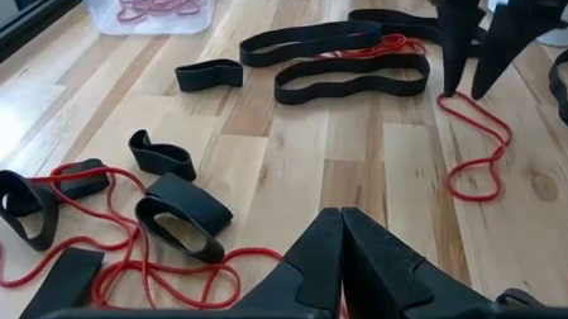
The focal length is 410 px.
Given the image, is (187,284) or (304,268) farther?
(187,284)

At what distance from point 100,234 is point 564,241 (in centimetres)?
28.0

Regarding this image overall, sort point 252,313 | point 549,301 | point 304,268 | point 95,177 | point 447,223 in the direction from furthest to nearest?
point 95,177 → point 447,223 → point 549,301 → point 304,268 → point 252,313

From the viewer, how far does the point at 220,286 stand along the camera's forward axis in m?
0.222

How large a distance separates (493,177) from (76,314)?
11.56 inches

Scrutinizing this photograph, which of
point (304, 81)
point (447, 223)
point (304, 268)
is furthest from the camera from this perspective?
point (304, 81)

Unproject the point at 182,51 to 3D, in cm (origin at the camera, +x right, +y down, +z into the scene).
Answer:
(-10.1, -10.9, 41.8)

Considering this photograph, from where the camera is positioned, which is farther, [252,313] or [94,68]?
[94,68]

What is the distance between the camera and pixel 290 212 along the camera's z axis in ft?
0.856

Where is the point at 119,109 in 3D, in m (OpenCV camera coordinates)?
(-0.136, -0.041, 0.346)

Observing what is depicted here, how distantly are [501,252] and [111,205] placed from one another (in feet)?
0.790

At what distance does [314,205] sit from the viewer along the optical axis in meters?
0.264

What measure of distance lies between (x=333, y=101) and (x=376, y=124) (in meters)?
0.046

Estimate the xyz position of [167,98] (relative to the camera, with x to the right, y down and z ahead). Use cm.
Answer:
(-9.9, -5.3, 35.6)

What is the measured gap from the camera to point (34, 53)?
1.366 feet

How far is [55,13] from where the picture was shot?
0.478 m

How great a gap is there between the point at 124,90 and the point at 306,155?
18.0 centimetres

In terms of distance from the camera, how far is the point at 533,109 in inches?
13.31

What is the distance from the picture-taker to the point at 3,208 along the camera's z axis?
241 mm

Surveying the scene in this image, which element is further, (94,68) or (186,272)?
(94,68)

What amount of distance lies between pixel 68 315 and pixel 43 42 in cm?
48.0

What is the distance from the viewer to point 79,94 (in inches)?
14.27

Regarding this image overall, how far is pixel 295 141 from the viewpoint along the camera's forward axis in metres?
0.312
